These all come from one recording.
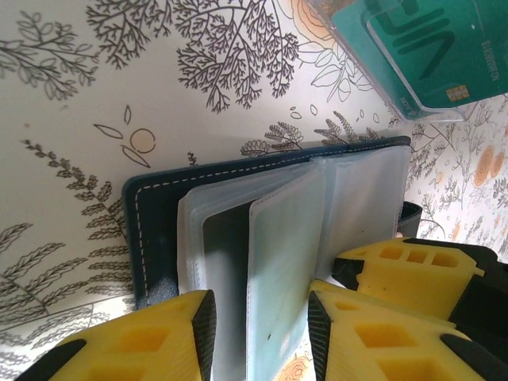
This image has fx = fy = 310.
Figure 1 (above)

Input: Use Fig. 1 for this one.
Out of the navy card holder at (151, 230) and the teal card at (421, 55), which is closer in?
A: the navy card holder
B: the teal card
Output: A
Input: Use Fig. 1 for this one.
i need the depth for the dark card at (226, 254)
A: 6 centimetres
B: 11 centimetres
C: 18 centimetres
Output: B
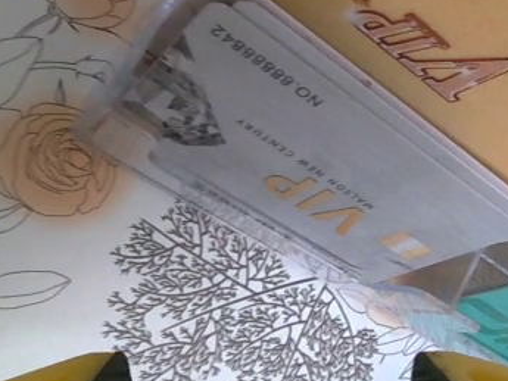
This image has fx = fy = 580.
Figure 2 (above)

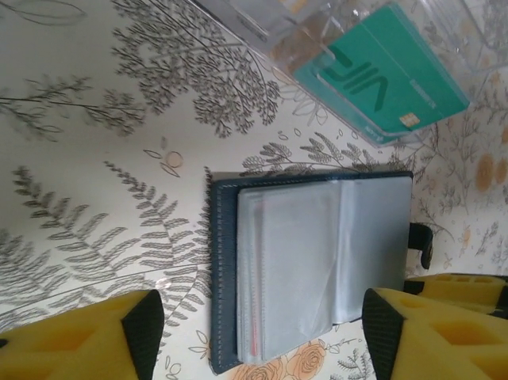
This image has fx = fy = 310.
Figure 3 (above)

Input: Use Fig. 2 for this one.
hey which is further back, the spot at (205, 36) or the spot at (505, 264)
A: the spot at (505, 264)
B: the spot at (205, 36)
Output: A
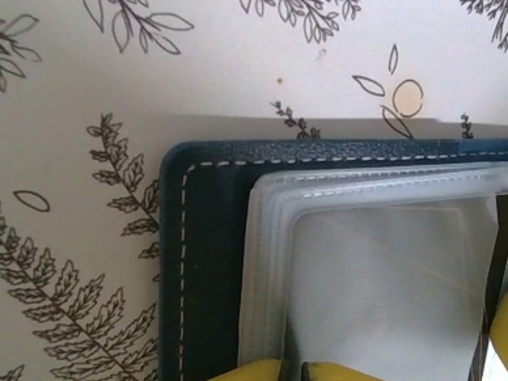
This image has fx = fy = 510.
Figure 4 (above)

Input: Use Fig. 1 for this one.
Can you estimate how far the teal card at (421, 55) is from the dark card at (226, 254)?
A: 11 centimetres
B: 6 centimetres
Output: A
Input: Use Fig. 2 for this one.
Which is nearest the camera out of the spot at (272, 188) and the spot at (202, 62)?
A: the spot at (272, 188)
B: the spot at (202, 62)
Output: B
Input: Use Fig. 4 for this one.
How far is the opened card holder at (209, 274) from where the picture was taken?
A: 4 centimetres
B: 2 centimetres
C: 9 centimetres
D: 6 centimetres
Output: C
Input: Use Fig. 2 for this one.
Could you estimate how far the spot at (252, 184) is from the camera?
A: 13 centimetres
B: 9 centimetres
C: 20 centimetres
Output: A
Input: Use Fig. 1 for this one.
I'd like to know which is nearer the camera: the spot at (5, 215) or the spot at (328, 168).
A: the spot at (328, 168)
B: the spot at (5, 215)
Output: B
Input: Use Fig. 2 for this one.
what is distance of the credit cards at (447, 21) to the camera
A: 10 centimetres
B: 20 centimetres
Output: A
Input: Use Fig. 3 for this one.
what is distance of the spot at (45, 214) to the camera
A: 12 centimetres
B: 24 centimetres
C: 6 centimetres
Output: A
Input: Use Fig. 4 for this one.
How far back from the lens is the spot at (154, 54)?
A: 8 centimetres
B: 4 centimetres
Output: A
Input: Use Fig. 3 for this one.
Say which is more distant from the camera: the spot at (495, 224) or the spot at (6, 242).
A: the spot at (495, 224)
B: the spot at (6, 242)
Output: A
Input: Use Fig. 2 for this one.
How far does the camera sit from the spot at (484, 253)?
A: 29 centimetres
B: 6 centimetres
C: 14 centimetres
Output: C
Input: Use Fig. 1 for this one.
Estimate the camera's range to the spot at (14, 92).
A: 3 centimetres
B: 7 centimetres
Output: B
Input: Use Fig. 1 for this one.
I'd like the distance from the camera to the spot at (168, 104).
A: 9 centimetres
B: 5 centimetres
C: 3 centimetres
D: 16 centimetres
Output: A
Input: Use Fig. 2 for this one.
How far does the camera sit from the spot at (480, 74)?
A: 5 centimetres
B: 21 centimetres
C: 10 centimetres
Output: C
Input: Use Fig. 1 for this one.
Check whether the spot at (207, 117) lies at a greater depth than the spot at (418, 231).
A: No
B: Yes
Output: A
